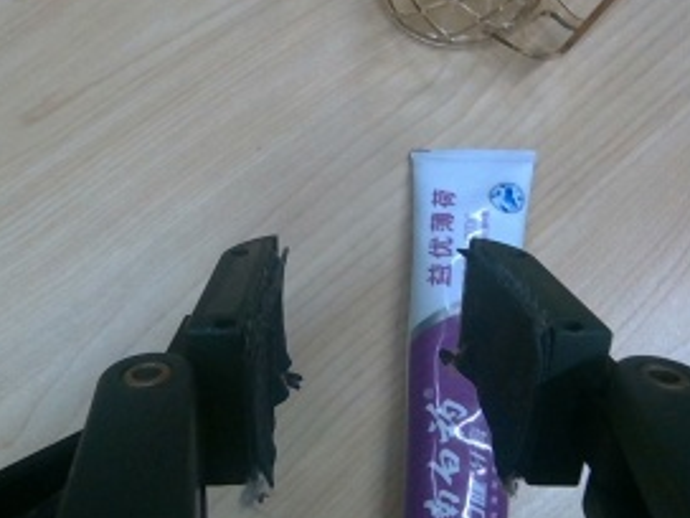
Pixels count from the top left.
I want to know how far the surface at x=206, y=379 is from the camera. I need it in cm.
7.5

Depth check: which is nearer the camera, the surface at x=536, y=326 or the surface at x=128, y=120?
surface at x=536, y=326

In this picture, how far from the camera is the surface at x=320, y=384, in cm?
19.5

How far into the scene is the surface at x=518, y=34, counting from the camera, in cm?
22.7

